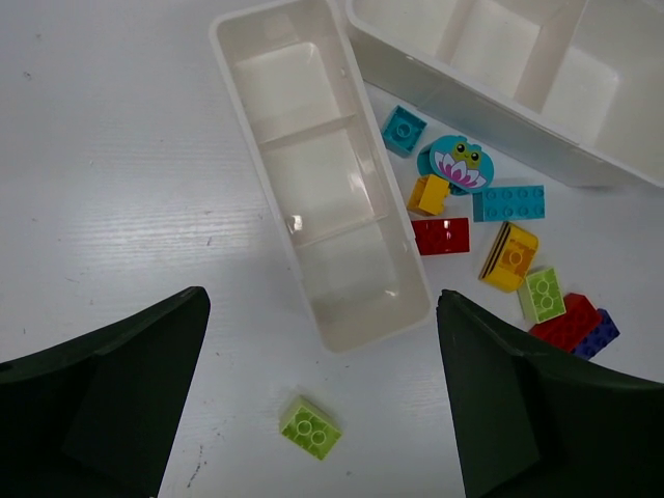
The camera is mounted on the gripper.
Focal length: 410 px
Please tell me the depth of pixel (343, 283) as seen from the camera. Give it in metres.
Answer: 0.373 m
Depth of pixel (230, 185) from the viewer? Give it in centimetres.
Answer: 35.3 cm
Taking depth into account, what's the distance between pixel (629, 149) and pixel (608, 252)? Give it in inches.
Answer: 4.2 in
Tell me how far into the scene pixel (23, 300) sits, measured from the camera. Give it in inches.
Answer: 13.1 in
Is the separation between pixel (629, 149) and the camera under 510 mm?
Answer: Yes
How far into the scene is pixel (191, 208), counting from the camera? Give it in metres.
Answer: 0.350 m
